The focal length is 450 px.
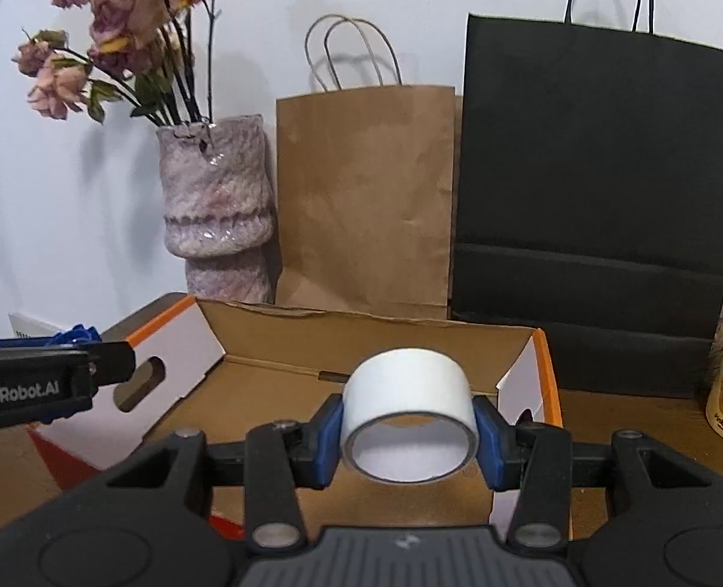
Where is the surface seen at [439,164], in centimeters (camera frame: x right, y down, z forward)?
(7.3, -12.4, 40.9)

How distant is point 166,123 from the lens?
455mm

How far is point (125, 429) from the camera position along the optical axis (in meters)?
0.31

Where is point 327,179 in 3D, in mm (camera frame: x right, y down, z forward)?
(-37, -119, 457)

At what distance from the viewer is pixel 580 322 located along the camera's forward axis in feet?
1.18

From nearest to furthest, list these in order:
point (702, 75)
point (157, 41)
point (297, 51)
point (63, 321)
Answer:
1. point (702, 75)
2. point (157, 41)
3. point (297, 51)
4. point (63, 321)

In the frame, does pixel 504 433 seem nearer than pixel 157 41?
Yes

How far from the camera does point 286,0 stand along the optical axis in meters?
0.45

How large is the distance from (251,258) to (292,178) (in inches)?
4.10

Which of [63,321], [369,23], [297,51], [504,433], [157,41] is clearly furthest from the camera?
[63,321]

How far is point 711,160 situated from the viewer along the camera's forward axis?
0.27 m

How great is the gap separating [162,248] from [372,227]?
39.3 cm

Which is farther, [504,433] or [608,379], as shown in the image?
[608,379]

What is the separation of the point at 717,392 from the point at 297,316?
1.284 feet

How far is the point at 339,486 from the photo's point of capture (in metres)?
0.29

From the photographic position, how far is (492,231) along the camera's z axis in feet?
1.20

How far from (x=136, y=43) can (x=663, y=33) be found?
52.3cm

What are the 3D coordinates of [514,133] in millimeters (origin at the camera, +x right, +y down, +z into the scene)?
(123, -132, 332)

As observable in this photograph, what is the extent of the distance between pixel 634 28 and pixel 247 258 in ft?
1.64

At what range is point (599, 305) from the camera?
1.141 feet

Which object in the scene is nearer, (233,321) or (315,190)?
(233,321)

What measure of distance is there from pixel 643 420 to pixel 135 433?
1.408ft

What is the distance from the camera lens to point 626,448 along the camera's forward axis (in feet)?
0.25
